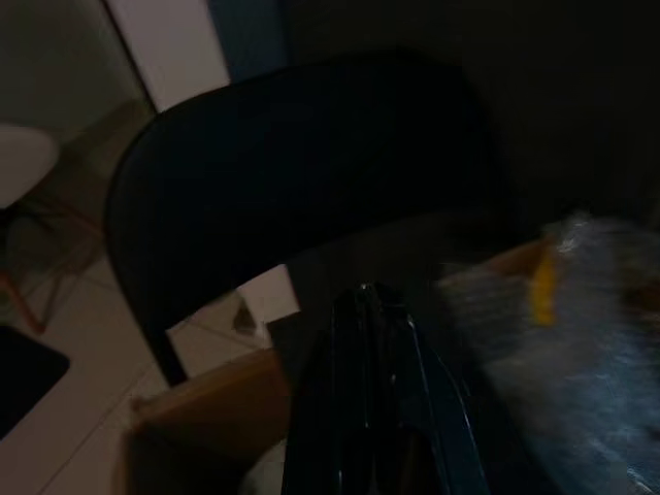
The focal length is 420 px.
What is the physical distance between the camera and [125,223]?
1.204 feet

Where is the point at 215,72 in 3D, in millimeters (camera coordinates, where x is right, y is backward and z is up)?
(-136, -481, 195)

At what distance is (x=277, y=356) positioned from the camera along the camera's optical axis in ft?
1.058

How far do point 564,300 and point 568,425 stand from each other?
0.107 metres

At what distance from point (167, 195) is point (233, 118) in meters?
0.090

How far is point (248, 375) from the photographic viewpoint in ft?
1.114

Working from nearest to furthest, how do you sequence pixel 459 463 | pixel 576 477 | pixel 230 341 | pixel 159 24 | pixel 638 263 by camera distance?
pixel 459 463 → pixel 576 477 → pixel 638 263 → pixel 159 24 → pixel 230 341

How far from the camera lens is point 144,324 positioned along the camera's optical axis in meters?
0.395

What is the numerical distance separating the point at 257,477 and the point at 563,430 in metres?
0.271

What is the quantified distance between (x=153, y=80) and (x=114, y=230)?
26.2 centimetres

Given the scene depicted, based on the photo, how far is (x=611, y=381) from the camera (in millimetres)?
319

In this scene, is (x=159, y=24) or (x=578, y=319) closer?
(x=578, y=319)

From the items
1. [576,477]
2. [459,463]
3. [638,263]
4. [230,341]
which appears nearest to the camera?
[459,463]

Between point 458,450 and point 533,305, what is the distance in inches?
13.22

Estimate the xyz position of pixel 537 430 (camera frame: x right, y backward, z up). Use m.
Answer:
(0.142, -0.294, -0.130)

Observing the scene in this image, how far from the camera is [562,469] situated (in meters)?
0.280

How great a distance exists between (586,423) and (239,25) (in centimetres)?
50.4

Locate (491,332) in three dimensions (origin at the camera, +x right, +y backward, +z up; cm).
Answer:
(12.8, -34.5, -7.2)

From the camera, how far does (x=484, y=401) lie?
11.51 inches

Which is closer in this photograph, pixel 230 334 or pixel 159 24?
pixel 159 24

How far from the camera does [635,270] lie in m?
0.360

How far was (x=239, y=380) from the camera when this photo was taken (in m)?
0.339

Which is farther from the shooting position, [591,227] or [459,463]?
[591,227]
